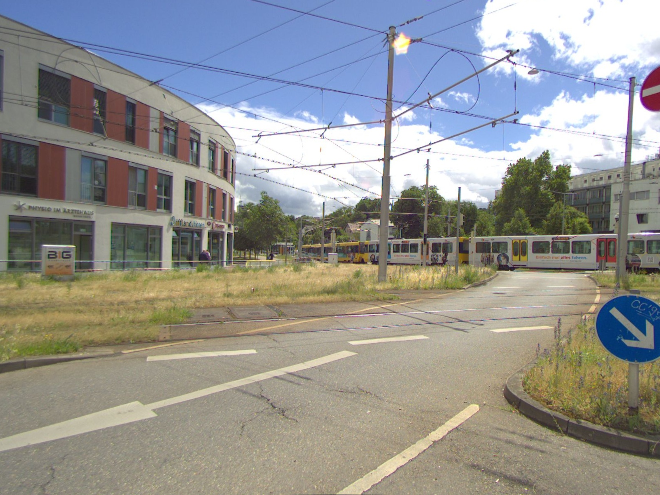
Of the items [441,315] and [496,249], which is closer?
[441,315]

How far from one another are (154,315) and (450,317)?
20.5ft

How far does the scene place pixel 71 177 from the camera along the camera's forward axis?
2381cm

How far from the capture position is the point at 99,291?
1242 centimetres

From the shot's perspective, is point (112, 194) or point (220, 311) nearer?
point (220, 311)

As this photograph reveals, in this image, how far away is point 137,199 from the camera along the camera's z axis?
2805 cm

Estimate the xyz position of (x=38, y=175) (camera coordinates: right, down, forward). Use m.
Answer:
(-15.64, -3.73, 22.34)

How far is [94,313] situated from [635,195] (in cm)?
7980

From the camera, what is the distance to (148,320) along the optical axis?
818 centimetres

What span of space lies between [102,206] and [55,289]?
47.0ft

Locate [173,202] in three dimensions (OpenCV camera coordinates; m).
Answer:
(-11.83, -3.29, 31.23)

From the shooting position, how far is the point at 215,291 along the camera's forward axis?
1278 cm

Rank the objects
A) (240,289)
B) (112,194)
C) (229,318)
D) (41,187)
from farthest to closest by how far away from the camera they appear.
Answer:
(112,194), (41,187), (240,289), (229,318)

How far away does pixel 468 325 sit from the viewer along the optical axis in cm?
791

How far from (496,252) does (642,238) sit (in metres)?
12.1

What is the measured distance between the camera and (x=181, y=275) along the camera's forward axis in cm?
1866

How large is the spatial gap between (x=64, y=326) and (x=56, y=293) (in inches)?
212

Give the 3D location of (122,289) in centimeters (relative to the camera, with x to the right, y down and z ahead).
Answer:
(-658, 128, 1311)

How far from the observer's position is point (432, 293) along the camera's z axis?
1337 cm

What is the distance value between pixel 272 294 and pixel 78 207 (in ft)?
58.6

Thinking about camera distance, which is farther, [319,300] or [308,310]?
[319,300]

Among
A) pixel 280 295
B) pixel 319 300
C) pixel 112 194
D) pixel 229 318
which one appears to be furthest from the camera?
pixel 112 194

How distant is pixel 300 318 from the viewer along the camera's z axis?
8493mm
